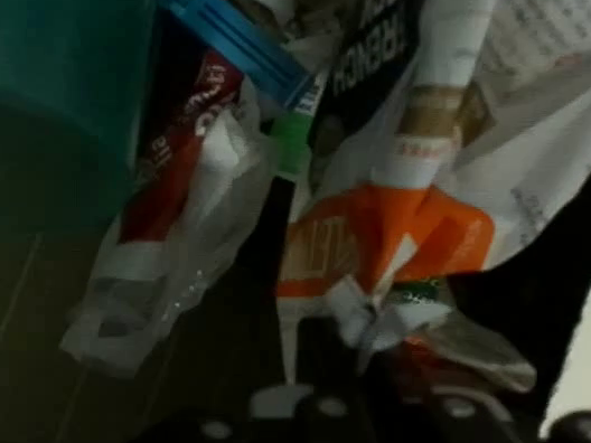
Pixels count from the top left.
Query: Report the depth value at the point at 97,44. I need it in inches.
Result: 7.0in
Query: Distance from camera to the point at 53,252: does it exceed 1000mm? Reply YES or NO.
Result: NO
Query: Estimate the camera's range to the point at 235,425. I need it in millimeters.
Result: 120mm
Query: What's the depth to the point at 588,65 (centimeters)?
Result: 17.3cm
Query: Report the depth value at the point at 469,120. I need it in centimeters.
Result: 17.0cm
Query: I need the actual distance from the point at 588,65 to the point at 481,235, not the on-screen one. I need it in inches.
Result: 1.5in
